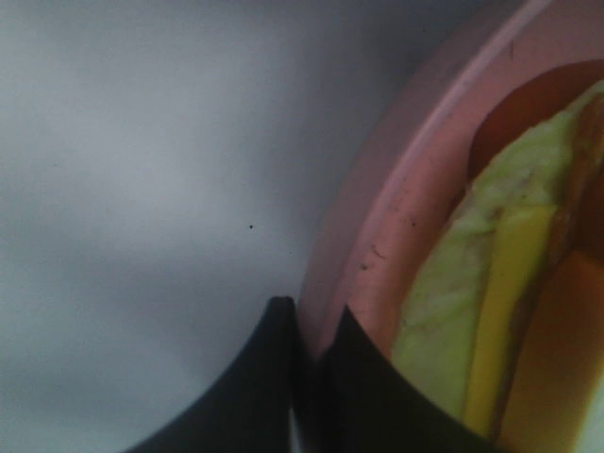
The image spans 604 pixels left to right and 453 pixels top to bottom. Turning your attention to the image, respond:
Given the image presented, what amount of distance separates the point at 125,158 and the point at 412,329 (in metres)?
0.14

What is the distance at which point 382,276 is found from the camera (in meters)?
0.11

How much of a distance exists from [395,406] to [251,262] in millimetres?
168

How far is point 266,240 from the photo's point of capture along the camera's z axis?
0.23 meters

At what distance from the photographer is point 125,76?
0.612 feet

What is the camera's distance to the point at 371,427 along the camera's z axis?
2.56 inches

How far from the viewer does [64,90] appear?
0.18 metres

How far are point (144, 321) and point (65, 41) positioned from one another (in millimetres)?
122

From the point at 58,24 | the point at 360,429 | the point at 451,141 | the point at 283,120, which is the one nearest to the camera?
the point at 360,429

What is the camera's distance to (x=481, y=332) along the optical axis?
0.368 feet

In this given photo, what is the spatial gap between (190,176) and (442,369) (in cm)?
13.6

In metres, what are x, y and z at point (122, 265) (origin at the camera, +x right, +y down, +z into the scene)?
(-0.078, 0.025, 0.205)

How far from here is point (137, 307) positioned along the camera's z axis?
214mm

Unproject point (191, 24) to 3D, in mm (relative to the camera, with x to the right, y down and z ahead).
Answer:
(-45, -75, 193)

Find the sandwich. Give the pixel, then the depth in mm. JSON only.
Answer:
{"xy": [510, 312], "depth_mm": 112}

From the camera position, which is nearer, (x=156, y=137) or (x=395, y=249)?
(x=395, y=249)

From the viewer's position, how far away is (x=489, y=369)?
0.375 feet

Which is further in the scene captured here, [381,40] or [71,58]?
[381,40]
